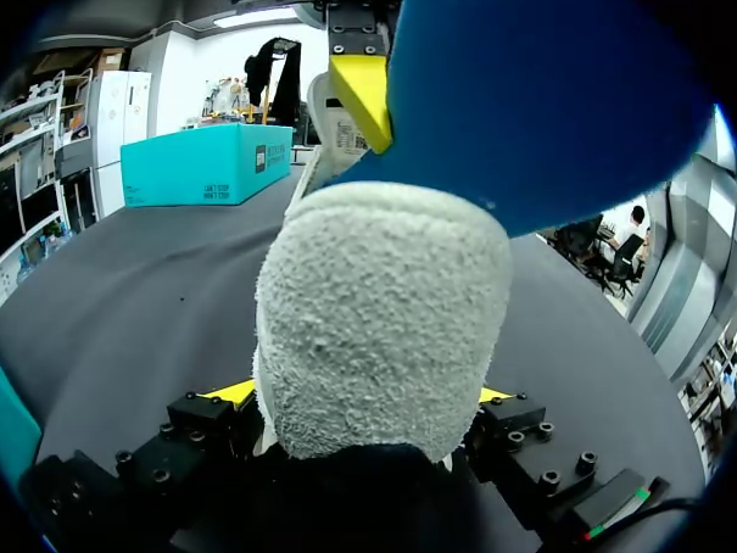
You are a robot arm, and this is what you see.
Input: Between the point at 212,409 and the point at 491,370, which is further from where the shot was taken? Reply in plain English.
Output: The farther one is the point at 491,370.
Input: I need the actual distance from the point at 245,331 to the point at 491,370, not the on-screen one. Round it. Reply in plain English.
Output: 17 centimeters or so.
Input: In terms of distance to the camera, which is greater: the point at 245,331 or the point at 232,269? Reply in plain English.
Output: The point at 232,269 sits farther back.
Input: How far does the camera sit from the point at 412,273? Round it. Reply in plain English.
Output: 5 centimeters.
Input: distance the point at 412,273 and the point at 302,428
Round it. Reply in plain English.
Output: It comes to 4 centimeters.
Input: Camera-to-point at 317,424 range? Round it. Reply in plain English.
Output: Approximately 5 centimeters.
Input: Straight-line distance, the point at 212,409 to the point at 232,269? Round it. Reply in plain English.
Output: It comes to 18 centimeters.
